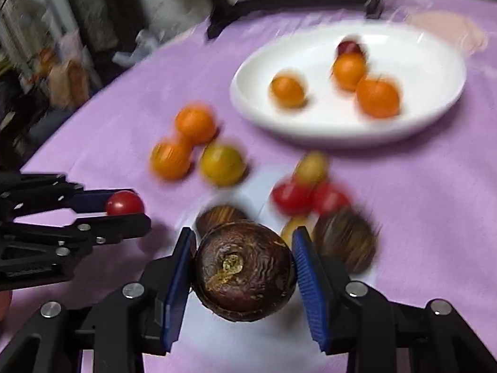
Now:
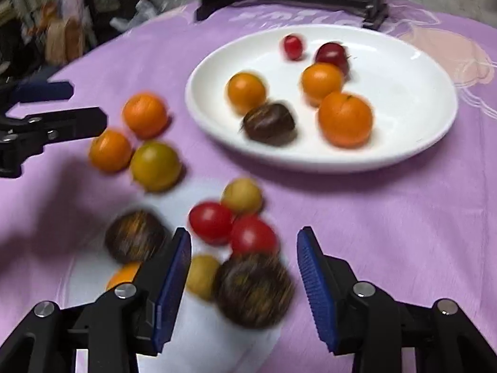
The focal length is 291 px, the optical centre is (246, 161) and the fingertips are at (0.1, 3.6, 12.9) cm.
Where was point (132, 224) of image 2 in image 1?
[220, 213]
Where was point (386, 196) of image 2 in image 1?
[426, 152]
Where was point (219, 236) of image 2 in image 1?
[301, 207]
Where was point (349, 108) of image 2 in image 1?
[382, 87]
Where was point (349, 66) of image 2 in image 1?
[367, 55]
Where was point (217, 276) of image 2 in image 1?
[317, 233]
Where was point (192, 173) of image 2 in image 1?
[259, 164]
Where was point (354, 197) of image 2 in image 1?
[401, 158]
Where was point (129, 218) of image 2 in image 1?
[216, 209]
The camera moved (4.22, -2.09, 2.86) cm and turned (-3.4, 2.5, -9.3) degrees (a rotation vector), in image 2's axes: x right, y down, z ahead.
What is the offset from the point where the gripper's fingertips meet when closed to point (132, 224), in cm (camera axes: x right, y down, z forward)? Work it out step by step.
In image 1: (220, 213)
Lens distortion: too large to triangulate
Depth ≈ 17.2 cm
Right of the camera ≈ -7.3 cm
Down from the camera ≈ 4.0 cm
From the fingertips = (right, down, depth) − fingertips = (-7.3, 4.0, 17.2) − (0.1, 3.6, 12.9) = (-7.4, 0.4, 4.3) cm
Between the fingers? no
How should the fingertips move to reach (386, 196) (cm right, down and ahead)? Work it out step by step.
In image 1: (426, 152)
Lens distortion: large, but it has little effect on this depth
With the camera's turn undone = (426, 152) rotated by (3.4, -2.5, 9.3) degrees = (410, 163)
Disparity in y = 163 − 196 = -33 px
Pixels from centre = 163 − 161 = 2 px
Depth = (focal length × move down − pixels from centre × move ahead) ÷ disparity = (291 × (-2.09) − 2 × 2.86) ÷ (-33) = (-608.19 − 5.72) ÷ (-33) = -613.91 ÷ (-33) = 18.6 cm
Right of the camera ≈ 9.8 cm
Down from the camera ≈ 2.4 cm
From the fingertips = (right, down, depth) − fingertips = (9.8, 2.4, 18.6) − (0.1, 3.6, 12.9) = (9.7, -1.2, 5.7) cm
Between the fingers? no
